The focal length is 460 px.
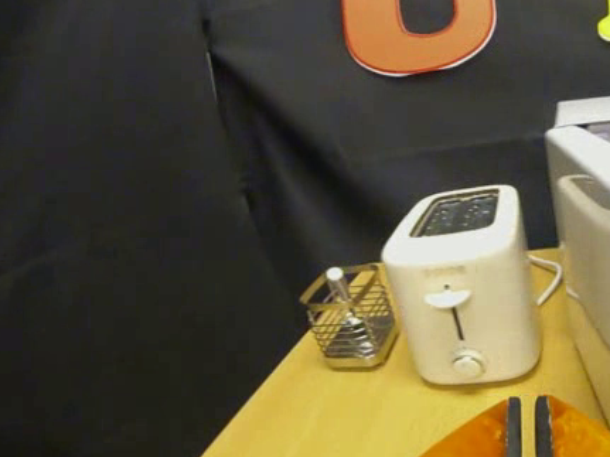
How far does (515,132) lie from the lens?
26.33 inches

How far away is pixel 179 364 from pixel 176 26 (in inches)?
25.93

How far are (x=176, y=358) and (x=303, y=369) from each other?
368 mm

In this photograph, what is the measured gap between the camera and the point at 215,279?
837 mm

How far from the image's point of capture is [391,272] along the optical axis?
1.249 feet

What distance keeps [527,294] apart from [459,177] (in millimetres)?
411

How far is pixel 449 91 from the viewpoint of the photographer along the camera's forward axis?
27.42 inches

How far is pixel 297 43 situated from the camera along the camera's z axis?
2.526ft

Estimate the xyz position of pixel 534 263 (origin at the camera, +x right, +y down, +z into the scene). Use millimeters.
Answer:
(316, 59, 569)

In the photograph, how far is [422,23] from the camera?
688 mm

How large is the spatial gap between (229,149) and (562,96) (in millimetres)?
605

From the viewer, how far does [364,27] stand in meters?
0.724

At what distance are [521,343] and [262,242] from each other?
60.1 centimetres

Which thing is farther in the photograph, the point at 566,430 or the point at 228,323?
the point at 228,323

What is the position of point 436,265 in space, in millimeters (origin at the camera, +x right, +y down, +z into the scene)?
(105, 34, 352)

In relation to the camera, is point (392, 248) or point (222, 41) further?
point (222, 41)

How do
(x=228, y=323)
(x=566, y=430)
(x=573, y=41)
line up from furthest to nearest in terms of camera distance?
(x=228, y=323) > (x=573, y=41) > (x=566, y=430)

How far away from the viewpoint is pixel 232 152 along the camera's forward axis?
2.784 ft

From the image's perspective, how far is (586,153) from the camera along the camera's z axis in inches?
8.87

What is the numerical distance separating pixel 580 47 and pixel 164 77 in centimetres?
72.9

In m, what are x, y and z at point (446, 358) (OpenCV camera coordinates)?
(0.121, 0.137, 0.386)

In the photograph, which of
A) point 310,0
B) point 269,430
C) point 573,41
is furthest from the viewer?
point 310,0

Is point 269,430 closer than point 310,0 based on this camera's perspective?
Yes
